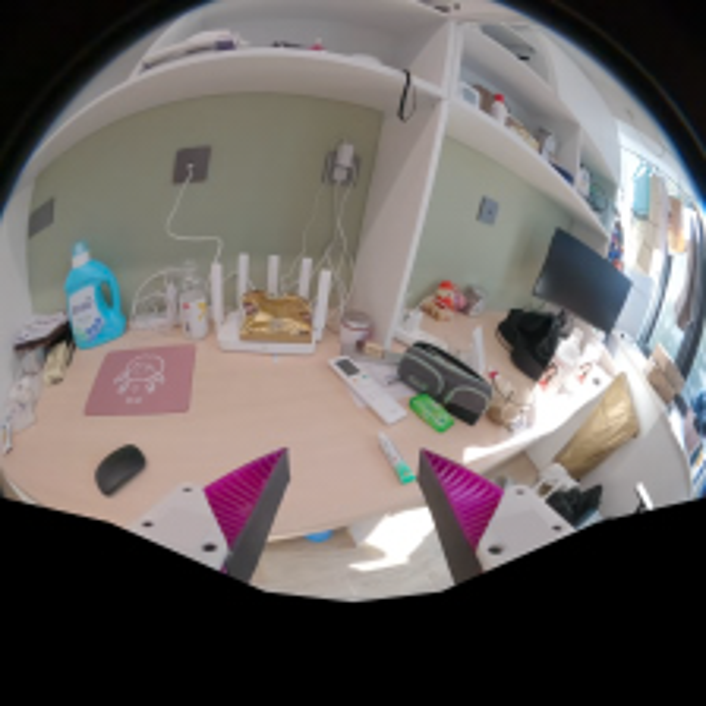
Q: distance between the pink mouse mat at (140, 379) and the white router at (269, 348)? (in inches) ~11.8 inches.
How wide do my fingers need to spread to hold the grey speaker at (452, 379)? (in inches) ~3.4 inches.
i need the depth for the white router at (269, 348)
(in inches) ~22.6 inches.
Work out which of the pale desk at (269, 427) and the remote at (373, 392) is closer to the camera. The pale desk.
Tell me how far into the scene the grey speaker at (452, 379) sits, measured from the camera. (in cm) ~49.3 centimeters.
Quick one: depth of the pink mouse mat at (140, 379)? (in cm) ~43.5 centimeters.
